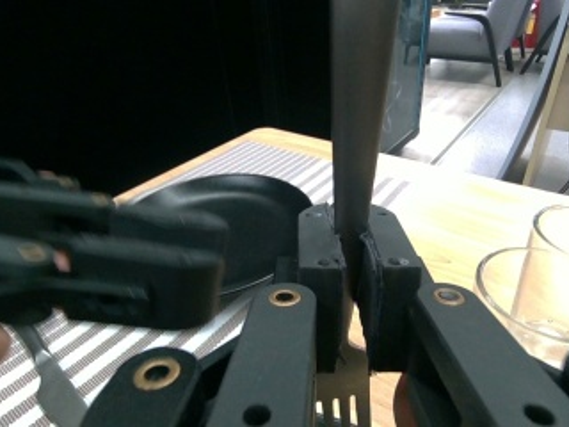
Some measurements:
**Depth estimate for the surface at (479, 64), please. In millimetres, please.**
3494 millimetres.

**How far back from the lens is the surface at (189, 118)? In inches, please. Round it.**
55 inches.

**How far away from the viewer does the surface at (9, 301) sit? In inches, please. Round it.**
4 inches.

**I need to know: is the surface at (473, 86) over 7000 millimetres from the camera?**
No.

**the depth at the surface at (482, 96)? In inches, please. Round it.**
107 inches.

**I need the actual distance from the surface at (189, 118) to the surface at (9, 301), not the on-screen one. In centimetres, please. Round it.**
137 centimetres.

